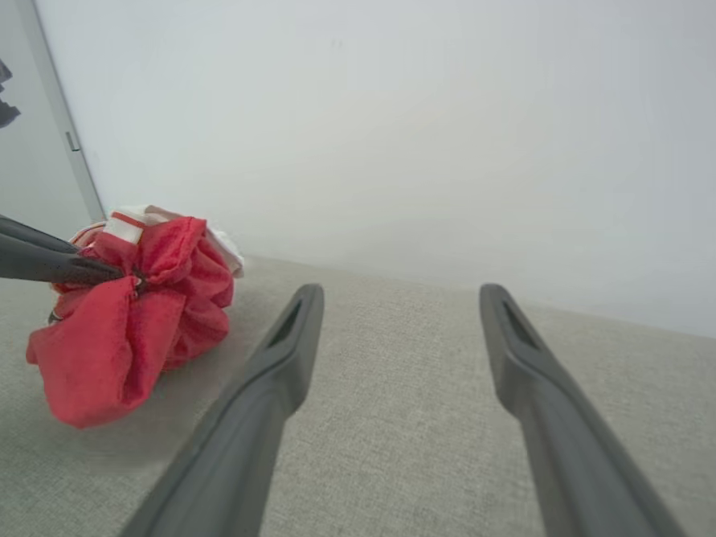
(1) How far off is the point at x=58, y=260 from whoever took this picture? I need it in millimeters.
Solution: approx. 249 mm
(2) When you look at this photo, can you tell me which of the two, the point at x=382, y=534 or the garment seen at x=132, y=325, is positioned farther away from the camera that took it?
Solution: the garment seen at x=132, y=325
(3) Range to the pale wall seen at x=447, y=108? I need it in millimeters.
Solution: approx. 517 mm
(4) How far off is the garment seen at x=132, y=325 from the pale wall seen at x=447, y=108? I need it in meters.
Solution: approx. 0.448 m
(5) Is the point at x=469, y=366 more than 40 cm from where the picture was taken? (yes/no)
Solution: no
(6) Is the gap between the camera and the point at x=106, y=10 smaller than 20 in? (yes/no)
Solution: no
